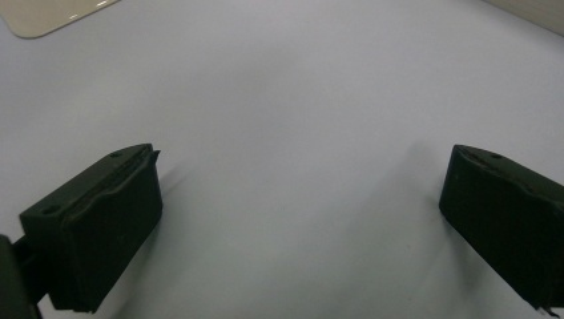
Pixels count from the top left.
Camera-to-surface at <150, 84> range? Around 0.114m
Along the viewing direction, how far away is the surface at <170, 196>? Around 0.097m
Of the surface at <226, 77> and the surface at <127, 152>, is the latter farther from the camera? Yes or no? No
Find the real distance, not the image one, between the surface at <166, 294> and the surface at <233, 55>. Around 0.092m
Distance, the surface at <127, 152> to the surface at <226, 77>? Around 0.053m
